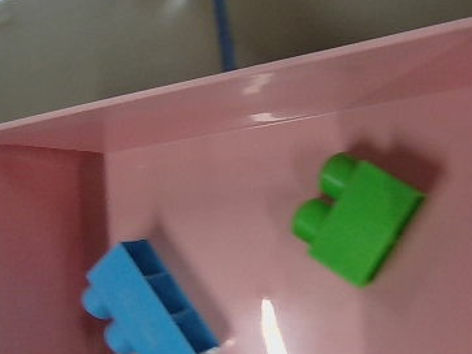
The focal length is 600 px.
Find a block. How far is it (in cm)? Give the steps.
Location: (157, 326)
Endpoints: (106, 340), (180, 288)
Span in pixels = √((180 − 106)² + (340 − 288)²) = 90 px
Actual span ≈ 6.1 cm
Depth = focal length × actual span ÷ span in pixels = 600 × 6.1 ÷ 90 = 40.7 cm
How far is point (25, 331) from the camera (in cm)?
40.6
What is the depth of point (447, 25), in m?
0.258
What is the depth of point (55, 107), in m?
0.481
